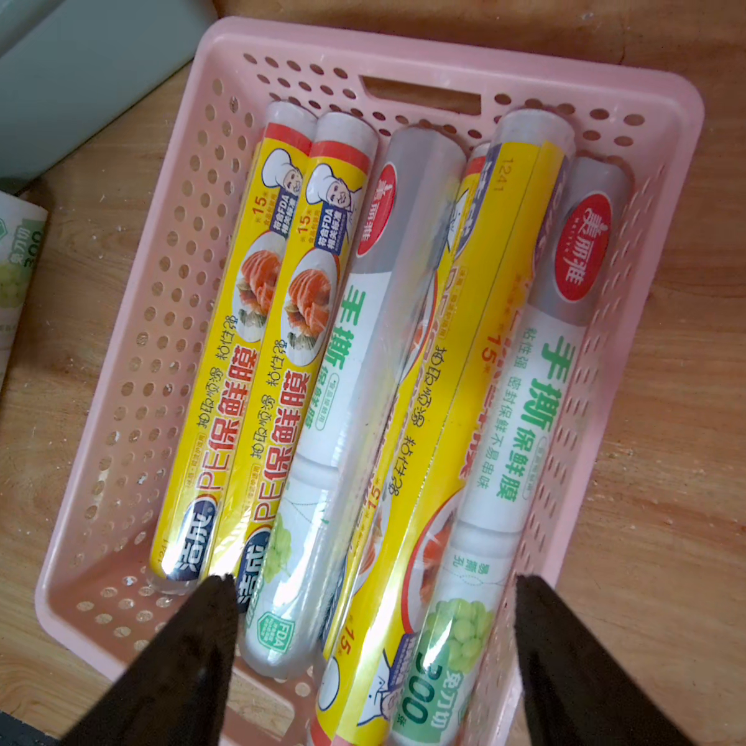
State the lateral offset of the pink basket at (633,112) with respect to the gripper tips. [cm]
right: 10.9cm
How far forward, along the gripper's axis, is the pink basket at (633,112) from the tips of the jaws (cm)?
15.0cm
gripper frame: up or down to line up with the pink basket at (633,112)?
up
